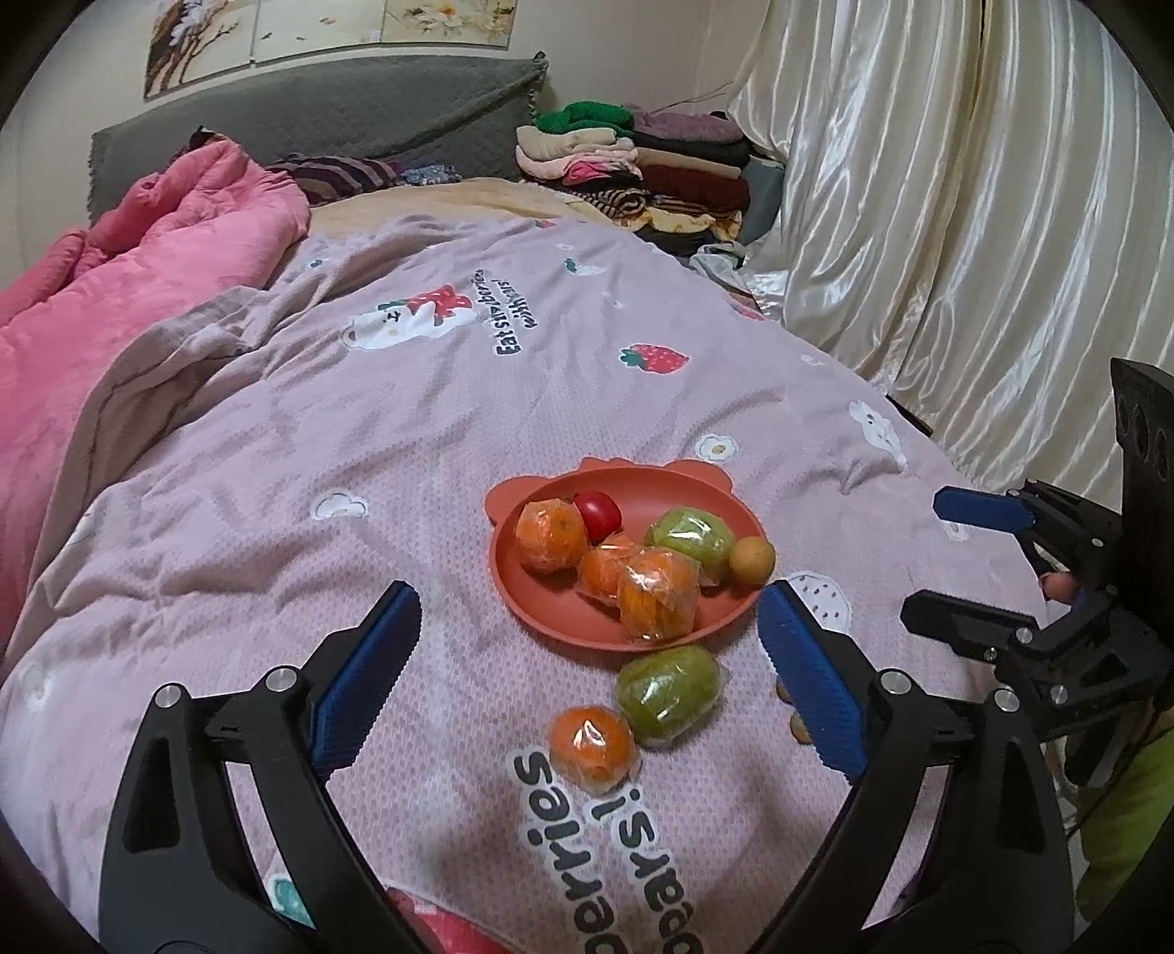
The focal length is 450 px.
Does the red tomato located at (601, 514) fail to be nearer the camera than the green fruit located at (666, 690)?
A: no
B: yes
B
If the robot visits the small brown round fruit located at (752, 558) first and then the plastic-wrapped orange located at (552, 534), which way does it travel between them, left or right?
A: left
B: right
A
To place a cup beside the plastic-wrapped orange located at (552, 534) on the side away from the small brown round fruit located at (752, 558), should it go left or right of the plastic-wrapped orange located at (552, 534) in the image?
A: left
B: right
A
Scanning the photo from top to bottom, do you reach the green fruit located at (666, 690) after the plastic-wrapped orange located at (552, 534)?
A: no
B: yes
B
